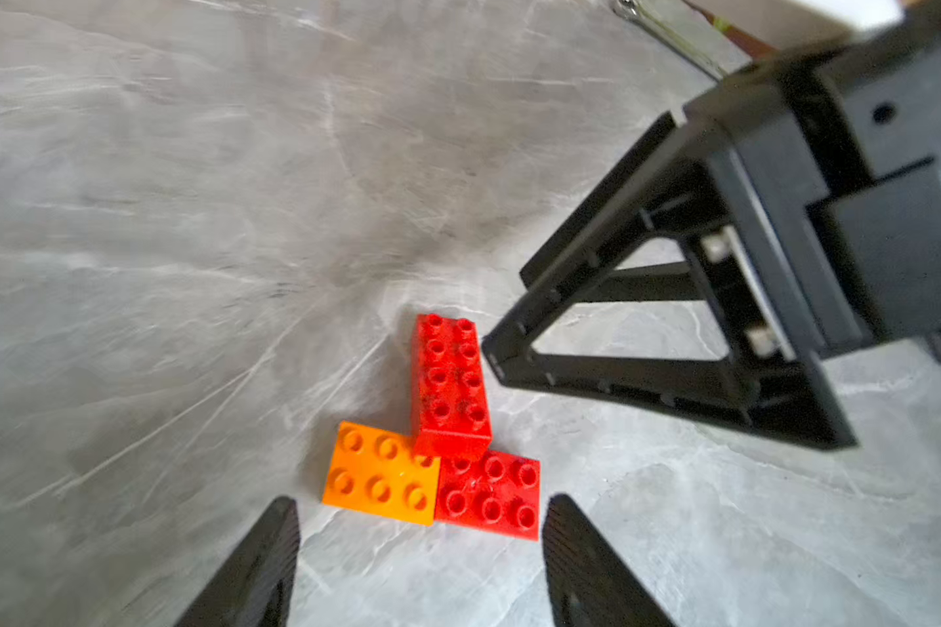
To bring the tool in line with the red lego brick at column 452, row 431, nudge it right.
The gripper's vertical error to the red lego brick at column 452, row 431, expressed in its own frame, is 5.3 cm down.
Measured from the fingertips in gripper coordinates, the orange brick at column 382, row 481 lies 1.7 cm to the left, 7.2 cm down and 6.9 cm forward.
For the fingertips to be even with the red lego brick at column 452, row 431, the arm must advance 7.6 cm.
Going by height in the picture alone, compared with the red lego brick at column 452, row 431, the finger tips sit lower.
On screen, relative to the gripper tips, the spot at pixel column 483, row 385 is higher.
